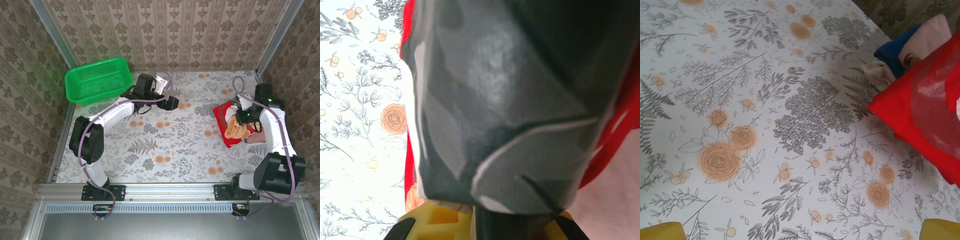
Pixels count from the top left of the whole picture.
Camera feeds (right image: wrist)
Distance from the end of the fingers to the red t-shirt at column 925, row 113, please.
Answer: About 246 mm
